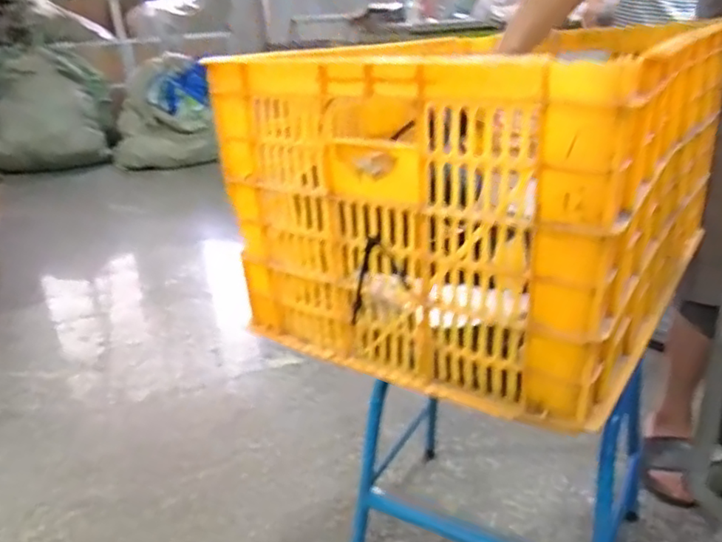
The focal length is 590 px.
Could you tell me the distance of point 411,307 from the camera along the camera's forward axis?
0.55 meters

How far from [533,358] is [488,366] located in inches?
1.72

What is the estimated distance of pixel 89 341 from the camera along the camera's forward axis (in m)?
1.91

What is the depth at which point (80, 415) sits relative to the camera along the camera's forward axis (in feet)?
4.93

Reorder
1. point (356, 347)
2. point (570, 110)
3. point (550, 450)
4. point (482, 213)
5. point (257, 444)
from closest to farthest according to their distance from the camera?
point (570, 110) → point (482, 213) → point (356, 347) → point (550, 450) → point (257, 444)

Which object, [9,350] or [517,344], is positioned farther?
[9,350]

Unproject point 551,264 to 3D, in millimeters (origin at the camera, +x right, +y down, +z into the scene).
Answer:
(144, -5, 443)

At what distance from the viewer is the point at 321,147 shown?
21.12 inches

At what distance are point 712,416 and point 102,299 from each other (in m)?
2.14

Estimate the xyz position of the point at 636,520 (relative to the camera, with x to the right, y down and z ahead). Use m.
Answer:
(0.497, 0.449, 1.038)

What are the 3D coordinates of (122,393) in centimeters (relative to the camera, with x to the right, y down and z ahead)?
(-63.1, 32.6, 157.1)

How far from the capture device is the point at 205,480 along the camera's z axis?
123.0 centimetres

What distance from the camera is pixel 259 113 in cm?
56.4

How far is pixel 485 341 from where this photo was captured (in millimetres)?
504

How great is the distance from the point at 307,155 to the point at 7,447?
4.127 ft

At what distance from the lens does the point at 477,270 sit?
48.4 cm

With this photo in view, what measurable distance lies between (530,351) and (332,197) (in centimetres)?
22.2

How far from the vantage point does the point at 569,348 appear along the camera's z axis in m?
0.46

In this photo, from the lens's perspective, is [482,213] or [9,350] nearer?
[482,213]

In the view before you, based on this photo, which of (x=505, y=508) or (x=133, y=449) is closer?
(x=505, y=508)

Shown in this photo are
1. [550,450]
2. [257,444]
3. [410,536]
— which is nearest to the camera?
[410,536]

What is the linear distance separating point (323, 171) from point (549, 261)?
0.22 meters

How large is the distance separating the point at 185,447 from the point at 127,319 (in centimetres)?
103.3
